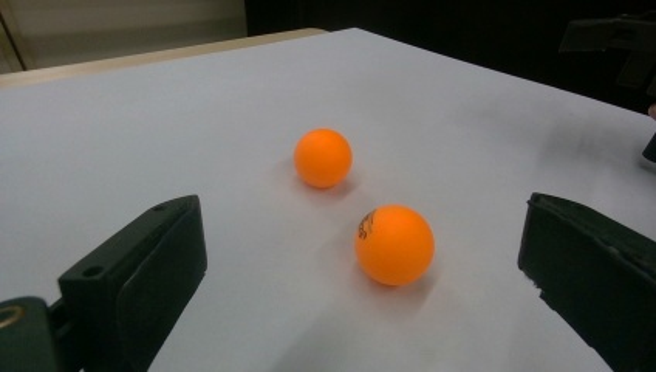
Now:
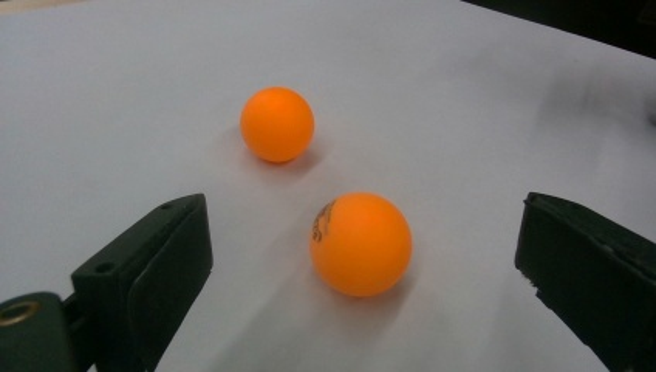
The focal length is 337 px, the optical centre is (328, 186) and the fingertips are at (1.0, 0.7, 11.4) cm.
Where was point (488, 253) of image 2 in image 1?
[497, 262]
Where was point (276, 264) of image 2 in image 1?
[324, 263]
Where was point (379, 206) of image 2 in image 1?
[410, 215]
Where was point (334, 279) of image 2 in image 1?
[375, 269]
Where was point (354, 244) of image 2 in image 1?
[392, 240]
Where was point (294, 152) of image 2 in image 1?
[337, 179]
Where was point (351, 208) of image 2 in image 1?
[389, 214]
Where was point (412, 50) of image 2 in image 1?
[429, 103]
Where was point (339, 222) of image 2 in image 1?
[380, 224]
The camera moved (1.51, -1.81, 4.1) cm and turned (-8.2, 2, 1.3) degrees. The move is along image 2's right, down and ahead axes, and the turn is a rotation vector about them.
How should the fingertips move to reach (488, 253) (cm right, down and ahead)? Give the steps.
In image 1: (497, 262)
Lens distortion: small
Corrected for the turn = (497, 262) rotated by (8.2, -2, -1.3) degrees = (480, 208)
Disparity in y = 208 - 253 = -45 px
Pixels from centre = 208 - 186 = 22 px
Depth = (focal length * move down - pixels from centre * move ahead) / disparity = (337 * (-1.81) - 22 * 4.1) / (-45) = (-609.97 - 90.2) / (-45) = -700.17 / (-45) = 15.6 cm
Right of the camera = (x - centre x) * depth / focal length = (488 - 328) * 15.6 / 337 = 7.4 cm
Down from the camera = (y - centre y) * depth / focal length = (253 - 186) * 15.6 / 337 = 3.1 cm
From the fingertips = (right, down, depth) - fingertips = (7.4, 3.1, 15.6) - (1.0, 0.7, 11.4) = (6.4, 2.4, 4.2) cm
Between the fingers? no
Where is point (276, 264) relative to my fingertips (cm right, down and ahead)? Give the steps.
In image 1: (324, 263)
Lens distortion: small
Corrected for the turn = (324, 263) rotated by (8.2, -2, -1.3) degrees = (314, 214)
Disparity in y = 214 - 264 = -50 px
Pixels from centre = 214 - 186 = 28 px
Depth = (focal length * move down - pixels from centre * move ahead) / disparity = (337 * (-1.81) - 28 * 4.1) / (-50) = (-609.97 - 114.8) / (-50) = -724.77 / (-50) = 14.5 cm
Right of the camera = (x - centre x) * depth / focal length = (276 - 328) * 14.5 / 337 = -2.2 cm
Down from the camera = (y - centre y) * depth / focal length = (264 - 186) * 14.5 / 337 = 3.4 cm
From the fingertips = (right, down, depth) - fingertips = (-2.2, 3.4, 14.5) - (1.0, 0.7, 11.4) = (-3.2, 2.7, 3.1) cm
Between the fingers? no
